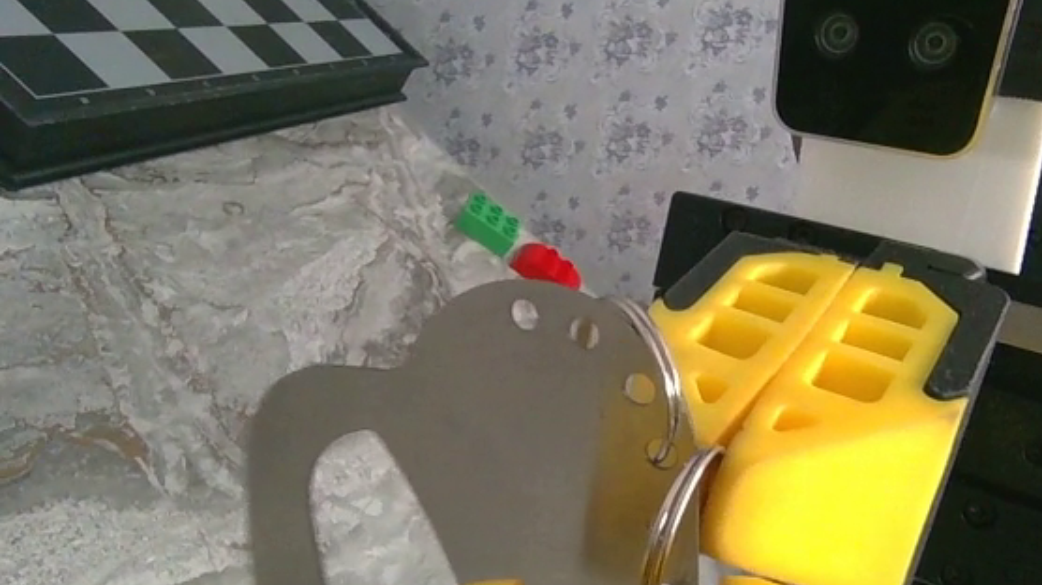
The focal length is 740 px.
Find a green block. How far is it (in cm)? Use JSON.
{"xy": [484, 220], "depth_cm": 59.2}
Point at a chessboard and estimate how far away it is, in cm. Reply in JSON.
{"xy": [163, 29], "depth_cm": 44.4}
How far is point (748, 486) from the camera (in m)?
0.09
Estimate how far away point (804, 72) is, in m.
0.15
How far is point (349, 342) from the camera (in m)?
0.44
